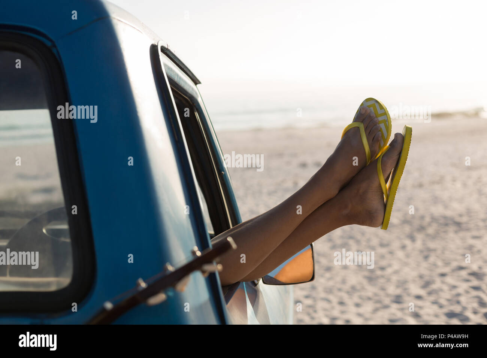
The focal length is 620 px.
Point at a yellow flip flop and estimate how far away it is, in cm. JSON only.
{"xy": [393, 175], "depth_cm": 150.9}
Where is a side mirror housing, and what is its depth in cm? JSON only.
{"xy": [294, 269], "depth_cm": 152.6}
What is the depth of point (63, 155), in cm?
94.8
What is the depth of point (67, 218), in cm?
94.2
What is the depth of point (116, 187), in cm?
93.6
